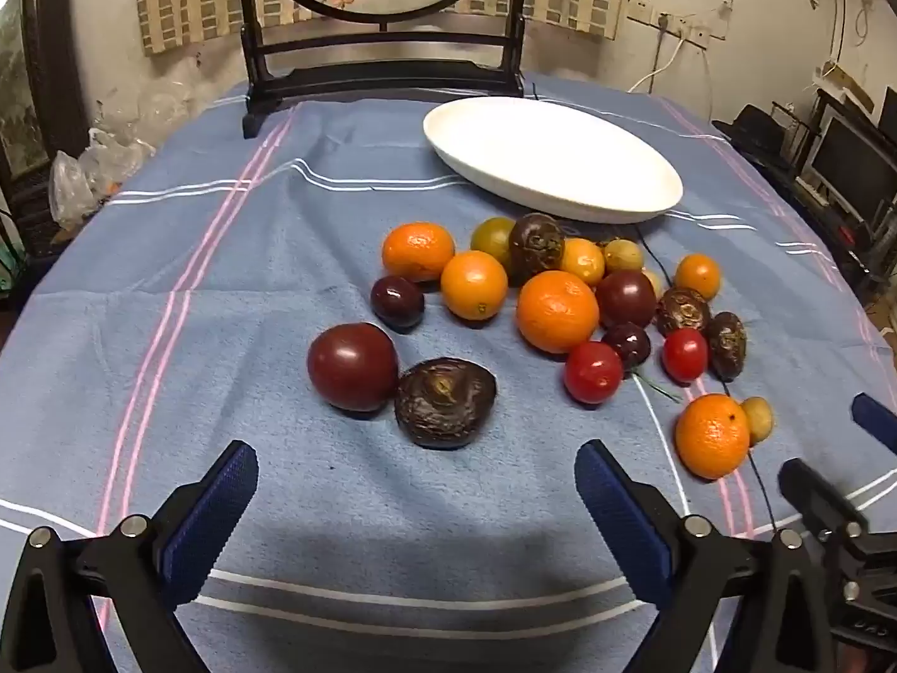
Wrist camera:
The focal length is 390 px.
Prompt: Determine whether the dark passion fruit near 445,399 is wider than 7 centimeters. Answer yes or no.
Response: No

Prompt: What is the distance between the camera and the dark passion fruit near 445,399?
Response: ~16.3 centimeters

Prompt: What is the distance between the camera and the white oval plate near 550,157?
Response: ~34.7 centimeters

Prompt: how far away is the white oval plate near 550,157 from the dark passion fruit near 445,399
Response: ~30.4 centimeters

